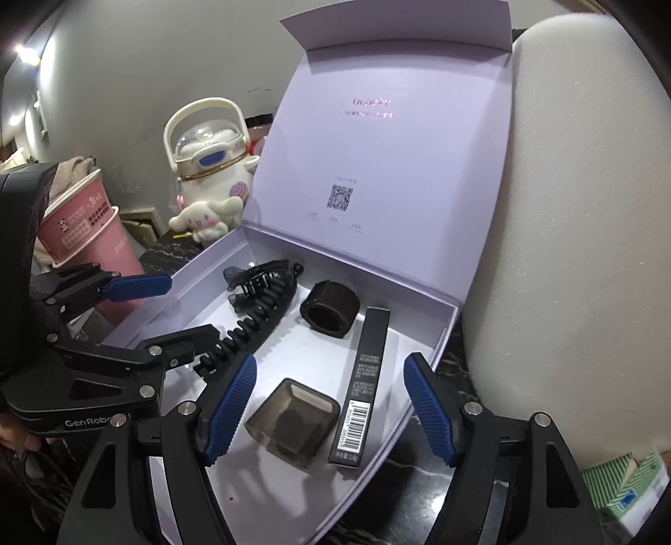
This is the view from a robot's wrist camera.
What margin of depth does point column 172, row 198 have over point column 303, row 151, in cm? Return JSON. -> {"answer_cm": 46.2}
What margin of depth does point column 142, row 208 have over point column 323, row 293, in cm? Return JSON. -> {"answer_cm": 57.3}
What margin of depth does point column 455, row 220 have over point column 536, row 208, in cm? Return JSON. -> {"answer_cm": 4.4}
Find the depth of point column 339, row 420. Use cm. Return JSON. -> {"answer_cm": 13.9}
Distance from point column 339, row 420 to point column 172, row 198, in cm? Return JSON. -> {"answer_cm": 81.7}
